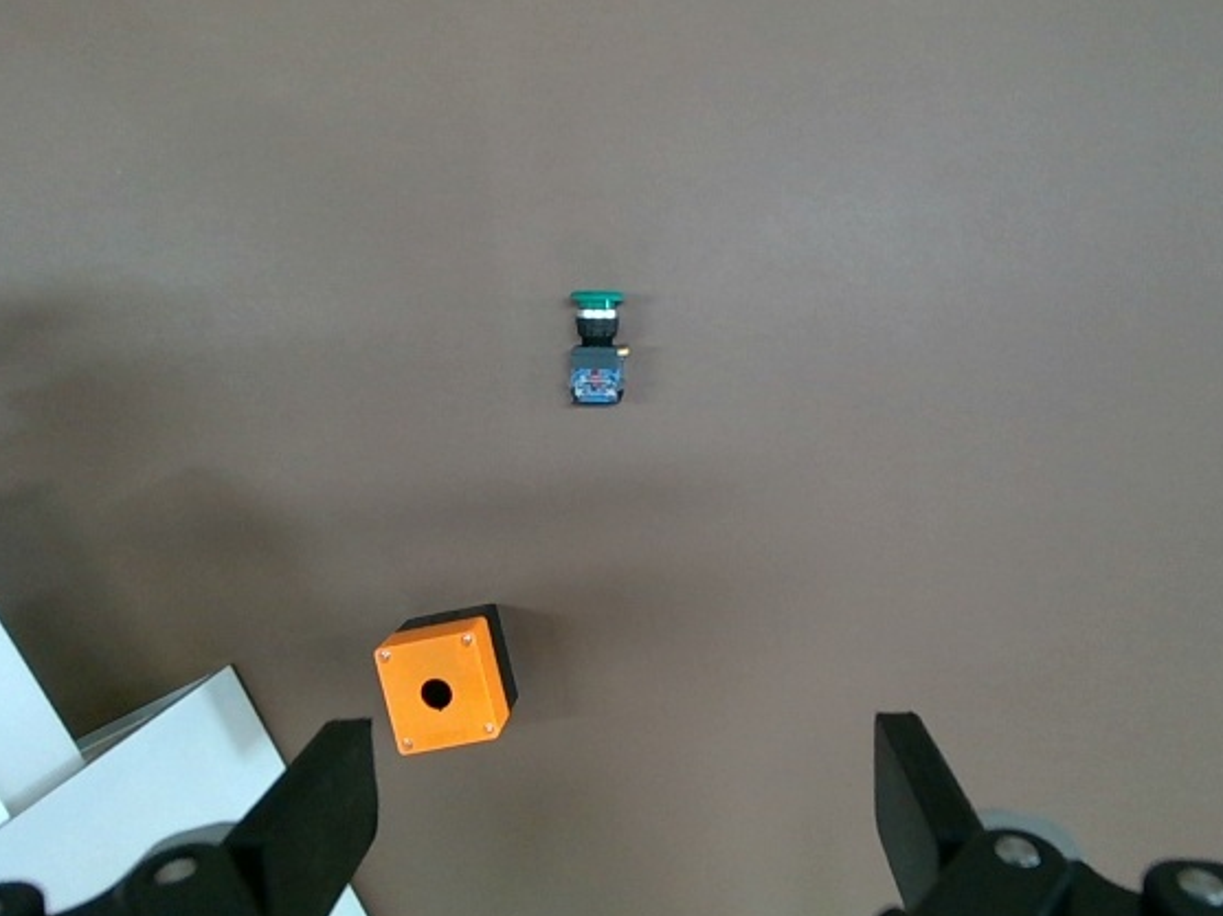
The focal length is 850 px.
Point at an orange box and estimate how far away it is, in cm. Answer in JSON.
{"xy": [444, 664], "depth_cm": 58.5}
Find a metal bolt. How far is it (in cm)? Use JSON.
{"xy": [1199, 884], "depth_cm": 9.5}
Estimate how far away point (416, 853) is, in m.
0.667
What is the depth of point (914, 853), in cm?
12.5
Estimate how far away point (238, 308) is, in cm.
62.2
